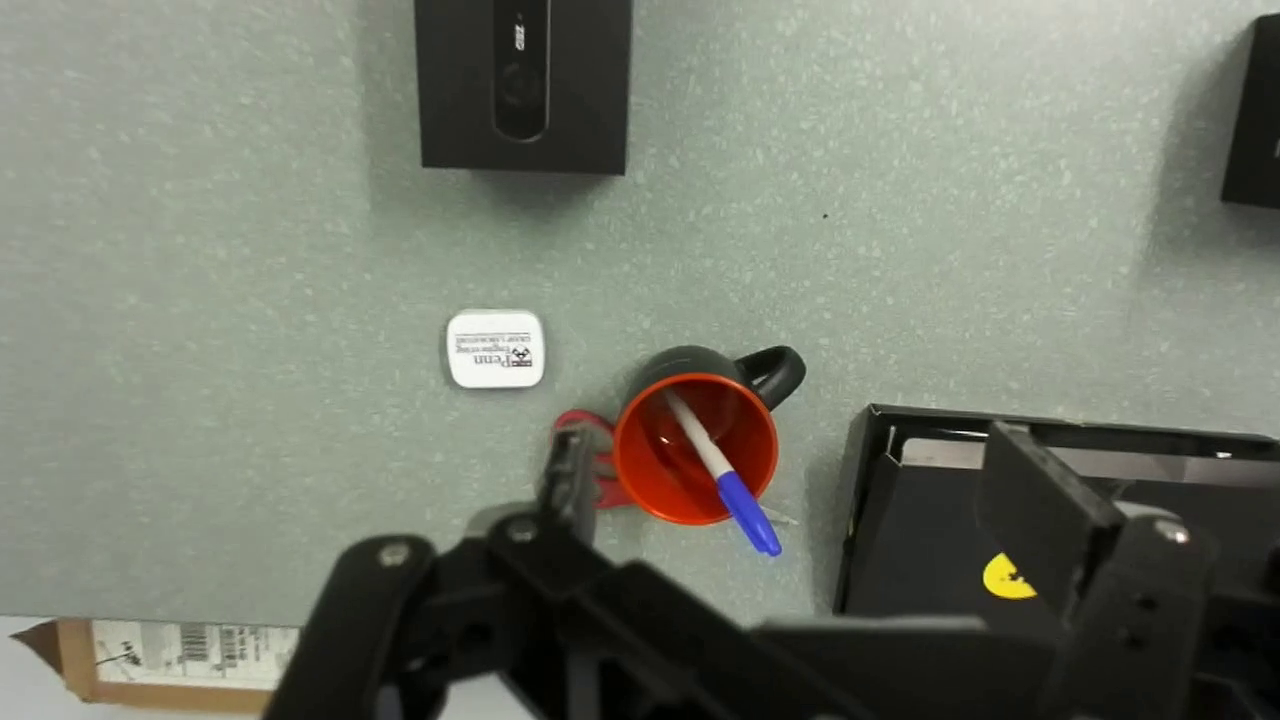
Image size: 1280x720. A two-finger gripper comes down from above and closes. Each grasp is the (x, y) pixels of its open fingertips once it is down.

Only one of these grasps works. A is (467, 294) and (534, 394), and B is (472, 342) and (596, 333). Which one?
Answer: A

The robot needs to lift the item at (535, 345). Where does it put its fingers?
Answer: [[437, 345], [562, 346]]

